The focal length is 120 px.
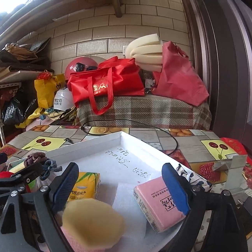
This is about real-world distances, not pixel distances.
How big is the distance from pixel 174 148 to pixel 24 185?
14.46 inches

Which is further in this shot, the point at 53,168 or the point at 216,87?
the point at 216,87

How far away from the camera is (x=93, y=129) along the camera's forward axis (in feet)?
1.538

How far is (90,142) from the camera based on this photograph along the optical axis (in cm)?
27.1

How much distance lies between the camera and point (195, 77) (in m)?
0.484

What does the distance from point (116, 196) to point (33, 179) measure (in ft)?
0.389

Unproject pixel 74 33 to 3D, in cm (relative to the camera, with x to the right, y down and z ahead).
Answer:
(-42.9, -81.5, 74.2)

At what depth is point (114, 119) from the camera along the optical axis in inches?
23.84

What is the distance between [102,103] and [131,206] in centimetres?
50.0

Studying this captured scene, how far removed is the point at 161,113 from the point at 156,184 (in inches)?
18.68

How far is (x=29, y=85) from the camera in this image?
0.817m

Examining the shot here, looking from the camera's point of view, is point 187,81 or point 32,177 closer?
point 32,177

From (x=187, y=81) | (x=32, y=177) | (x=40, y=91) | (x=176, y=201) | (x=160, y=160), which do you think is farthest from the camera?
(x=40, y=91)

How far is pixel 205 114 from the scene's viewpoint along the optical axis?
20.11 inches

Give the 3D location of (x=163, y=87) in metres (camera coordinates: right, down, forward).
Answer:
(0.191, -0.196, 0.558)

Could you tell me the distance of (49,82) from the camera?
0.664 m

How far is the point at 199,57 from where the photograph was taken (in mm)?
581
